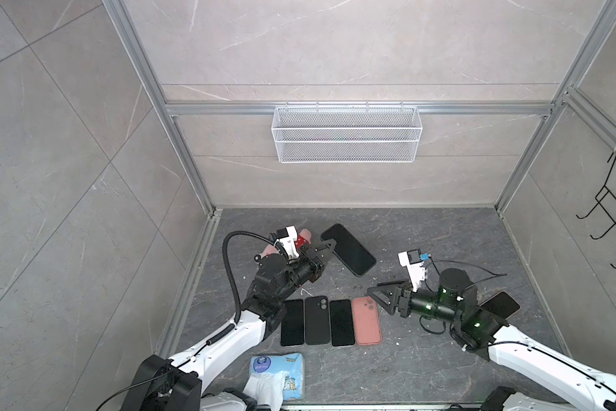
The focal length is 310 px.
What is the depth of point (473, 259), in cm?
108.3
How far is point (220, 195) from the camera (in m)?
1.224
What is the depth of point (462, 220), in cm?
120.0
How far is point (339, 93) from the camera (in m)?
0.915
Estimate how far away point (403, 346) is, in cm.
87.8
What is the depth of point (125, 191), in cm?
79.1
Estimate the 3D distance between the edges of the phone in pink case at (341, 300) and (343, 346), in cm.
13.8
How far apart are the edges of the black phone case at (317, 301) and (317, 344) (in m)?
0.134
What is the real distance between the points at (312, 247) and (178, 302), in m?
0.586
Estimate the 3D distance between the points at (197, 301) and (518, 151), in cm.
120.4
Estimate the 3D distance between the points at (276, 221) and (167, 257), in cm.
38.7
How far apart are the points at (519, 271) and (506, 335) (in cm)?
59.4
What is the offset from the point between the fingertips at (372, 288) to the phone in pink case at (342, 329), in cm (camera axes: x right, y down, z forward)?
-7.2, 15.2, 17.3
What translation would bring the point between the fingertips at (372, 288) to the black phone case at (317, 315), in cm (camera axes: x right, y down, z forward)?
-14.7, 11.7, 19.4
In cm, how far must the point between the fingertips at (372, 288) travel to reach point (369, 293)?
3.5
